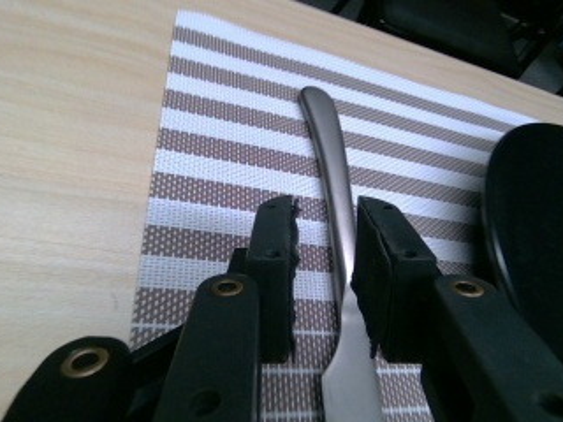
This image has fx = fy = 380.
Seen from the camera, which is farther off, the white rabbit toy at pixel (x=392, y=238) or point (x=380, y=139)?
No white rabbit toy visible.

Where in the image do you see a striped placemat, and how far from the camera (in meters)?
(x=220, y=139), 0.164 m

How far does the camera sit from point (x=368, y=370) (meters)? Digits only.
0.131

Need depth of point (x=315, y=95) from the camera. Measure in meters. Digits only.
0.189

